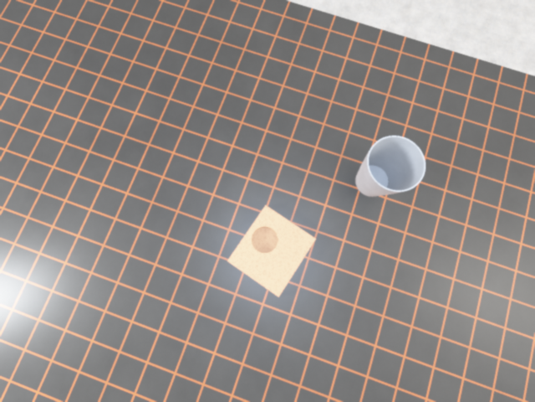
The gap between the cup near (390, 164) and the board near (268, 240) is 86 mm.
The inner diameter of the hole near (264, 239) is 33 mm.
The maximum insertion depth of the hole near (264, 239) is 10 mm.
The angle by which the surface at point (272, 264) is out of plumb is 90°.
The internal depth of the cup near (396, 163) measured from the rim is 73 mm.
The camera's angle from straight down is 11°.
